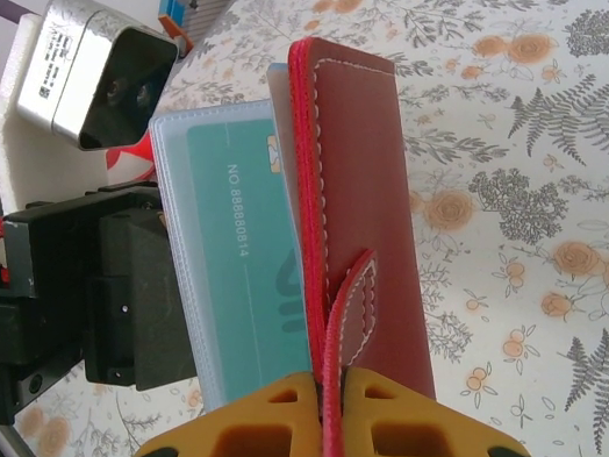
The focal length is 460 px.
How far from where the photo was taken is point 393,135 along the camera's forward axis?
12.4 centimetres

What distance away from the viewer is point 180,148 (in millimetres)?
132

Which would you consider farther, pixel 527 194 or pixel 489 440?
pixel 527 194

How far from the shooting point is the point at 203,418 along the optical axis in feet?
0.24

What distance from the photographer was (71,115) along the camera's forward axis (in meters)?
0.15

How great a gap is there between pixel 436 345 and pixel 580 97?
0.26 metres

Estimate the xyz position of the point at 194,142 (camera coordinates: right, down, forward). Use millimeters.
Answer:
(-31, -24, 132)

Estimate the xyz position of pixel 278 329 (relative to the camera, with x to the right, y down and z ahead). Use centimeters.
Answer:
(-0.8, 3.0, 13.8)

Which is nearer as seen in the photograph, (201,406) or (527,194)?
(527,194)

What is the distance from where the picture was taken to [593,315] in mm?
305

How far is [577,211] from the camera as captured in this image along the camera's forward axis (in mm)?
343

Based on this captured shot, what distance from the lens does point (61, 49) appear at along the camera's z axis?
5.73 inches

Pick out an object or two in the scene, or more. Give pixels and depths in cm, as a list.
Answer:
- teal card (246, 254): 13.6 cm
- card holder (360, 162): 10.4 cm

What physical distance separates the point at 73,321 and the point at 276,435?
0.11 meters

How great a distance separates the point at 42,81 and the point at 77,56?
15 mm

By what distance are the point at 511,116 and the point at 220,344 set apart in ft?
1.23

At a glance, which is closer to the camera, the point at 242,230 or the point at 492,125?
the point at 242,230

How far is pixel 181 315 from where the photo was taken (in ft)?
0.50
